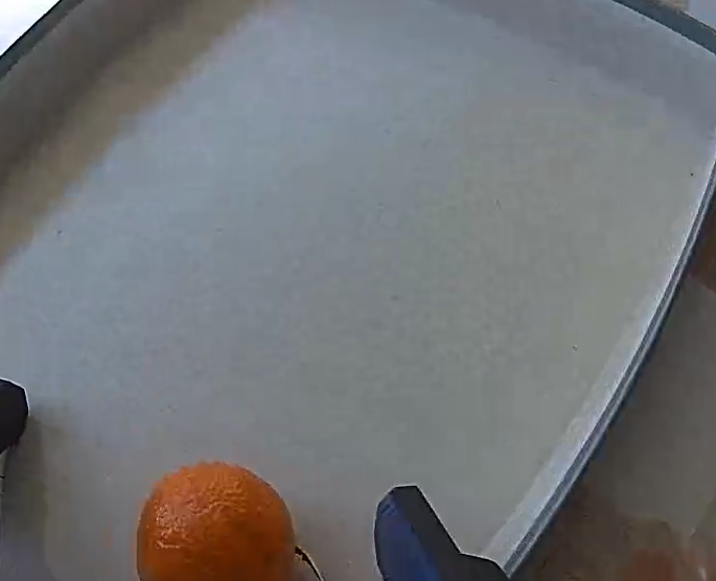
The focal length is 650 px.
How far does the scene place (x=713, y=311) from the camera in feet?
0.52

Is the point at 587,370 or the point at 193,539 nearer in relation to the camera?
the point at 193,539

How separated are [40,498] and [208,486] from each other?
62mm

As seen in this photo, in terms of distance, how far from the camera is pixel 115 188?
19.4 centimetres

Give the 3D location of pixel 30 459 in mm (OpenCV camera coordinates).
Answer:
(-87, 46, 155)

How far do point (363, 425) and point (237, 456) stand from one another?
0.03m

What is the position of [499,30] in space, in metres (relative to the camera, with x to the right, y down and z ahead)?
(0.052, -0.088, 0.207)

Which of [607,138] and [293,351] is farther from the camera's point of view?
[607,138]

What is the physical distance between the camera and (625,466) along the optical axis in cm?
14.4

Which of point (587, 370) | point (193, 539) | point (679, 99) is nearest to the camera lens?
point (193, 539)

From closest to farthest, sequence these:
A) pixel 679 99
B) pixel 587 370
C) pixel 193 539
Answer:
pixel 193 539 < pixel 587 370 < pixel 679 99

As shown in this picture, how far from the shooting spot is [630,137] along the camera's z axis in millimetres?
183

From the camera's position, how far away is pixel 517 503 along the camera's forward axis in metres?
0.14

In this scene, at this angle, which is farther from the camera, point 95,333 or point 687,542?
point 95,333

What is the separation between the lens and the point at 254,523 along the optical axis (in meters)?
0.12

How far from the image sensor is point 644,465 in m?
0.14

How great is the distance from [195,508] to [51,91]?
16.3 cm

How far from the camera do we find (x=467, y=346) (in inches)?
6.27

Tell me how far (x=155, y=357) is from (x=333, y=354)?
1.89 inches

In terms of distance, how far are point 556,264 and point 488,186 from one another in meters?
0.03

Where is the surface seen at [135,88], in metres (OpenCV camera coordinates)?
(-0.077, -0.074, 0.215)

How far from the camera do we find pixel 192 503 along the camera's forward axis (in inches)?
4.69

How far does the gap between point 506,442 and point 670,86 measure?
0.12 m
